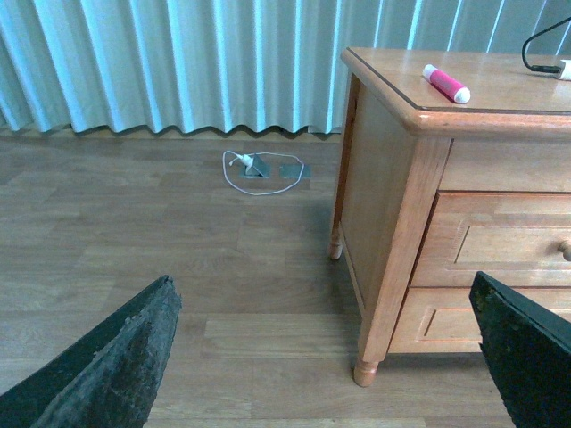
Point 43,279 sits 33.6 in from the camera.
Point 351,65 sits 23.4 in from the camera.
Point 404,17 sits 52.6 in from the camera.
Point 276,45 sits 56.0 in from the camera.
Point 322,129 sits 64.0 in from the camera.
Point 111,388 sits 2.8 in from the camera.
